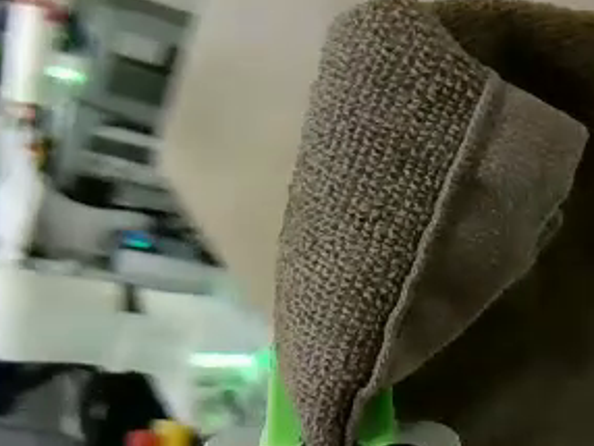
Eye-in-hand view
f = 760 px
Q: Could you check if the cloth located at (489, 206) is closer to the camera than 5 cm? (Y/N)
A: N
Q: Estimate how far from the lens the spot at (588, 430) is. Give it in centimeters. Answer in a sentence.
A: In camera coordinates, the spot at (588, 430) has a depth of 15.6 cm.
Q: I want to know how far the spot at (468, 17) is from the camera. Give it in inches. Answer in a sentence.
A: Looking through the camera, the spot at (468, 17) is about 4.7 in away.
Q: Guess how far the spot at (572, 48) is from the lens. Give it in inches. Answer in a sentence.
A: From the lens, the spot at (572, 48) is about 4.9 in away.
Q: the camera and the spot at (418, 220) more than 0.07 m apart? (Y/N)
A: Y
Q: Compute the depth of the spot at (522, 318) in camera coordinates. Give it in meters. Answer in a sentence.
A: The spot at (522, 318) sits 0.145 m from the camera.
